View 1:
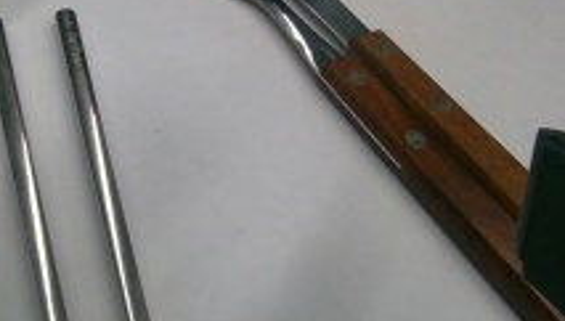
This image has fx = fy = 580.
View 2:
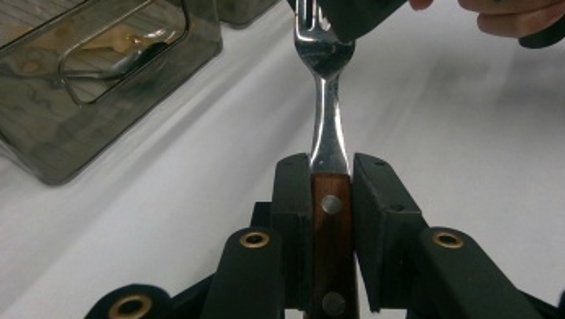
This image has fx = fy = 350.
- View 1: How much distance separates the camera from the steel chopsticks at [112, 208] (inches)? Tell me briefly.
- Looks like 5.9 in.
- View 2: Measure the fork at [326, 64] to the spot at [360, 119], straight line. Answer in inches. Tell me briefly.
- Estimated: 4.5 in.
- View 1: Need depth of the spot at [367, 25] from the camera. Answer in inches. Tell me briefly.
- Maybe 8.6 in.
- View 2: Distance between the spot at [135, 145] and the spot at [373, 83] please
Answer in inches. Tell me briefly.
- 6.3 in
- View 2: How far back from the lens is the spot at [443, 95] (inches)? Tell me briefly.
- About 9.4 in.
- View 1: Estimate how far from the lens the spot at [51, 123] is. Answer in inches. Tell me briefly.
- Around 6.4 in.
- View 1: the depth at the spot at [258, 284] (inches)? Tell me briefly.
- 5.9 in or so.
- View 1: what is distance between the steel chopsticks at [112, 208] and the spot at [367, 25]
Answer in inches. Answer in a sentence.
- My estimate is 4.8 in.
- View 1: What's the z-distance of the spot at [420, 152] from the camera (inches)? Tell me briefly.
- 6.9 in, roughly.
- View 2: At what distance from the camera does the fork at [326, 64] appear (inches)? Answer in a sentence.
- It's 4.5 in away.
